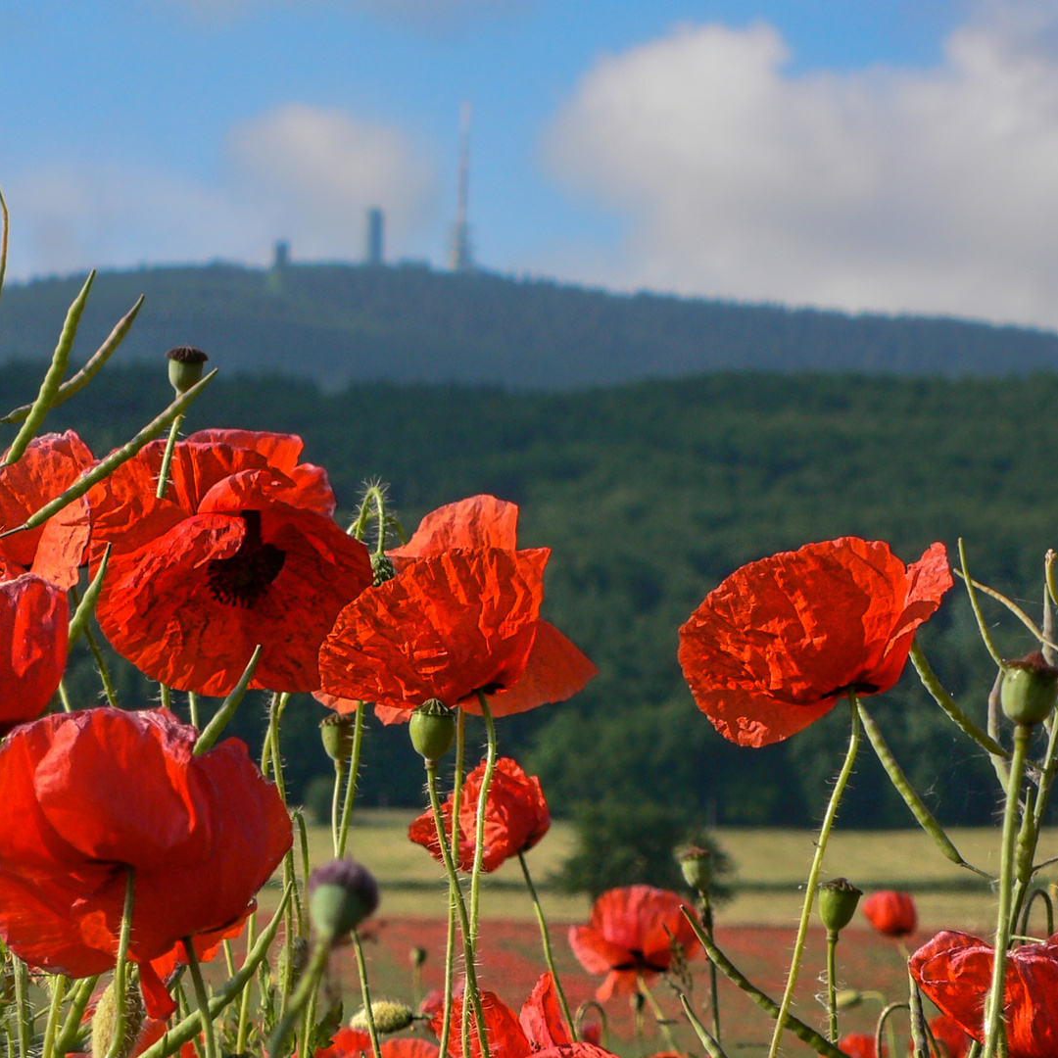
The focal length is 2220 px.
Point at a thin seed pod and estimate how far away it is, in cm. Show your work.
Location: (52, 375)
Opposite edges: (8, 465), (95, 270)
Size in the image = √((95 - 8)² + (465 - 270)²) = 214 px
True size ≈ 5.2 cm
Distance from the camera = focal length · true size / size in the image = 2220 · 5.2 / 214 = 53.9 cm
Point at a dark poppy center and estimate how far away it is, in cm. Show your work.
Location: (245, 566)
Opposite edges: (224, 604), (262, 512)
Size in the image = √((262 - 224)² + (604 - 512)²) = 100 px
True size ≈ 2.8 cm
Distance from the camera = focal length · true size / size in the image = 2220 · 2.8 / 100 = 62.2 cm
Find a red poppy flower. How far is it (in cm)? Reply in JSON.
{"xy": [119, 826], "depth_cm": 46.9}
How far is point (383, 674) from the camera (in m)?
0.607
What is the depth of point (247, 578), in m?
0.631
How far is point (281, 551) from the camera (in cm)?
63.5
